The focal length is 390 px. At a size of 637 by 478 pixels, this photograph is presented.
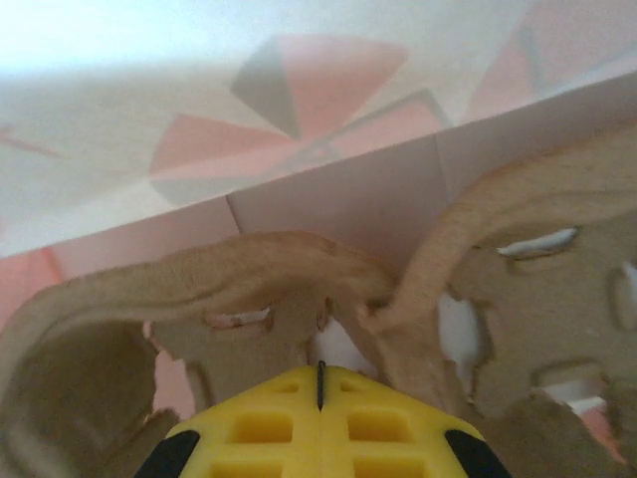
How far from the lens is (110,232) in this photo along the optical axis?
127mm

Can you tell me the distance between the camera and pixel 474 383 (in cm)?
12.5

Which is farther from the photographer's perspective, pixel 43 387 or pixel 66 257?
pixel 66 257

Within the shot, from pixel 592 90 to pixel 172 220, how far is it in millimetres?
123

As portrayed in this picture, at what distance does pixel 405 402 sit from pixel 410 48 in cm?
8.5

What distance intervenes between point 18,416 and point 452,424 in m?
0.091

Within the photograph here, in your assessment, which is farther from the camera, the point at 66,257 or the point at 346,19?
the point at 66,257

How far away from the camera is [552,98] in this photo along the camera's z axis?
0.330 ft

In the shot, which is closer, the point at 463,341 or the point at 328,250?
the point at 328,250

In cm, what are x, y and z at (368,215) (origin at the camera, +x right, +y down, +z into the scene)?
(1.6, -0.7, 11.7)

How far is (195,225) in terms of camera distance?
12.4cm

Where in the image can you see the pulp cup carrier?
(264, 266)

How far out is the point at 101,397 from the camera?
0.102m

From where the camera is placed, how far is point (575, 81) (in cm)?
9.9

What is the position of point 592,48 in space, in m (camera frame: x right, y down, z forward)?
(0.069, -0.047, 0.096)

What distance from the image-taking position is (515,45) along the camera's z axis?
97 mm

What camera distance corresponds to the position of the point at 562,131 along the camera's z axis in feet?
0.338

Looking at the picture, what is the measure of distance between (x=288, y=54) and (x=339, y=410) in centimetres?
8.8
